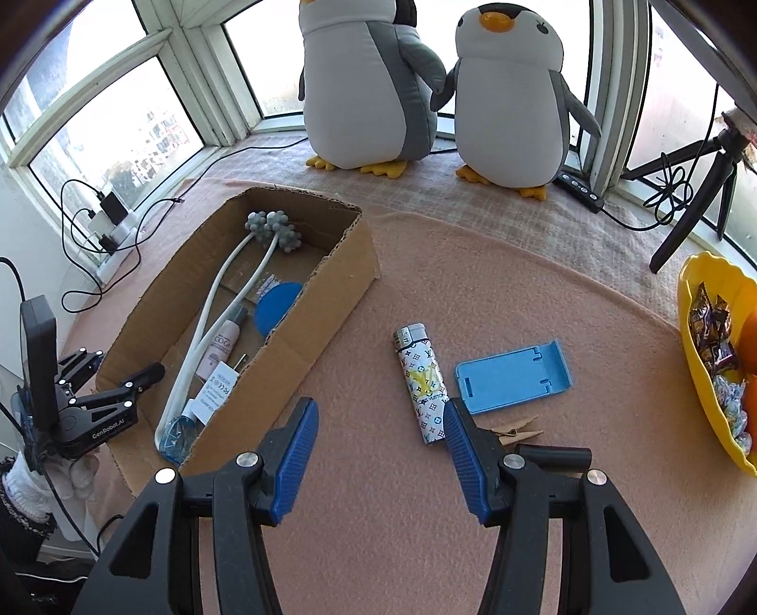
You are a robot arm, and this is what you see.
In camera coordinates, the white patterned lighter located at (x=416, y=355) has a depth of 7.5 in.
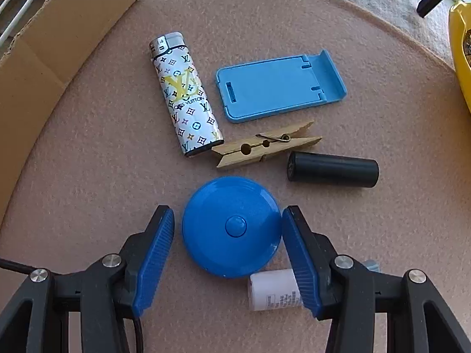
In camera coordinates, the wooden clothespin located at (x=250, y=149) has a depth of 5.2 in.
